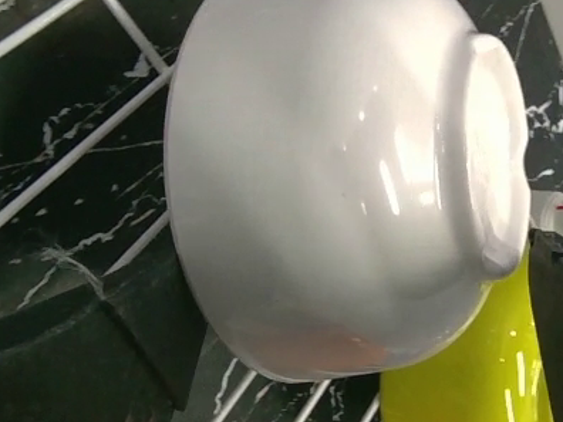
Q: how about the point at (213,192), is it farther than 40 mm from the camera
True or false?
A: true
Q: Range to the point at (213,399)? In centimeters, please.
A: About 23.3 cm.
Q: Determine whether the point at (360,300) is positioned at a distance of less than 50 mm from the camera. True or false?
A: false
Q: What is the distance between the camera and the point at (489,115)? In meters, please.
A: I'd estimate 0.113 m.
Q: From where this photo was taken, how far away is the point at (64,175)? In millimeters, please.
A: I'd estimate 195 mm.
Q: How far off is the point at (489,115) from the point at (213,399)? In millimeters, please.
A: Roughly 160 mm.
